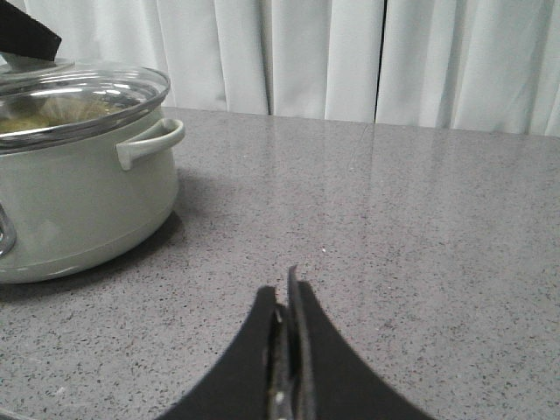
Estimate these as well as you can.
Q1. What's the camera's distance to the spot at pixel (373, 186)?
A1. 54.9 cm

Q2. Compare the spot at pixel (24, 367) with the spot at pixel (474, 275): which one is closer to the camera?
A2. the spot at pixel (24, 367)

Q3. From where this photo was taken, how far away is the spot at pixel (430, 317)?
A3. 34.8 cm

Q4. By how much does the camera's distance to the spot at pixel (325, 157) exceed its distance to the spot at pixel (304, 311)?
A4. 53.7 cm

Q5. What depth would a depth sensor at the camera report for the spot at pixel (325, 29)?
A5. 72.6 cm

Q6. What distance is there between the spot at pixel (474, 275) and the spot at pixel (325, 157)?
A6. 29.4 cm

